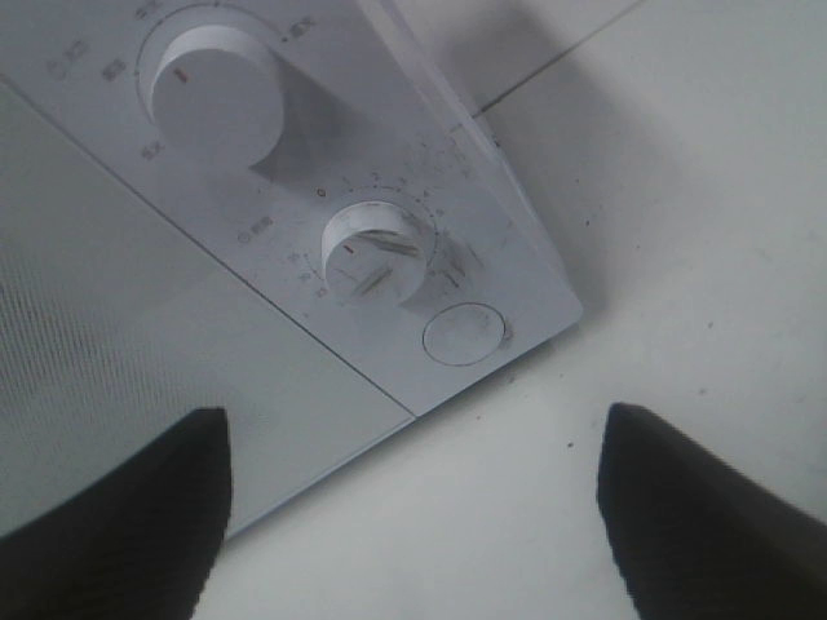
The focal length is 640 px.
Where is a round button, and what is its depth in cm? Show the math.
Location: (467, 332)
Edges: (424, 335), (504, 335)
Span in the image = 504 − 424 = 80 px
True span ≈ 3.5 cm
Depth = focal length × true span / span in the image = 640 × 3.5 / 80 = 28.0 cm
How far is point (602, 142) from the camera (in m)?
0.377
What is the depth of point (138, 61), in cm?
18.8
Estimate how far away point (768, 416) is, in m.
0.226
